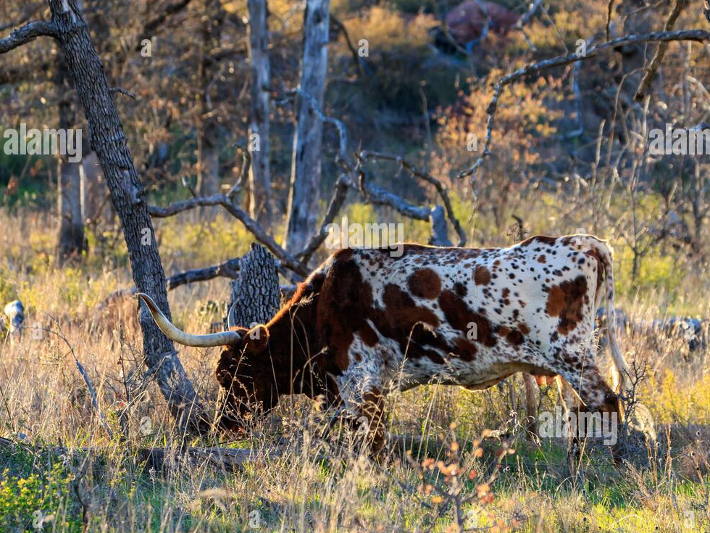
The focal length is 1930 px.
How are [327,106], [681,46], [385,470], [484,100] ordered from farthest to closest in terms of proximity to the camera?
[327,106] → [484,100] → [681,46] → [385,470]

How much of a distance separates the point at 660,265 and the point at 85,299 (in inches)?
315

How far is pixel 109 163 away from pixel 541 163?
25.6 metres

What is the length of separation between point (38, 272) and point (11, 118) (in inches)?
174

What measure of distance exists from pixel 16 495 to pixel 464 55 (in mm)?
43638

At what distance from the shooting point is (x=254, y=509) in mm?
10211

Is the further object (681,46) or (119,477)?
(681,46)

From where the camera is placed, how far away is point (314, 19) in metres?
24.7

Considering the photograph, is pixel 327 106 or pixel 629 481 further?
pixel 327 106

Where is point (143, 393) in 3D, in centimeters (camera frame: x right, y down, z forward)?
(-132, 79, 1210)

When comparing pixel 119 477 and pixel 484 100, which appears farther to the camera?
pixel 484 100

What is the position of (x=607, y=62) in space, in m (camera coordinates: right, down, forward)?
(5.76, -4.66, 44.05)

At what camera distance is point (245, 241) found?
26.6m

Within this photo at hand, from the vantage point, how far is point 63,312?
1834 centimetres

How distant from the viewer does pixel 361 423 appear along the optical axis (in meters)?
12.1

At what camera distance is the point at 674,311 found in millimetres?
20889

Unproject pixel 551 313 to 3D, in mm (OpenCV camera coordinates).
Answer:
(1221, 292, 11986)

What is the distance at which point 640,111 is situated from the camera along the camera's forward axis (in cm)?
3570

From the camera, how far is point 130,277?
917 inches

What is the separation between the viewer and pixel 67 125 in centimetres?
2635

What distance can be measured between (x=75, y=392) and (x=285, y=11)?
2488cm

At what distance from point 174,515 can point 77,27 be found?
394 cm

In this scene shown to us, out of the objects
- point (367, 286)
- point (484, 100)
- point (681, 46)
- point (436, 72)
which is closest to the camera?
point (367, 286)
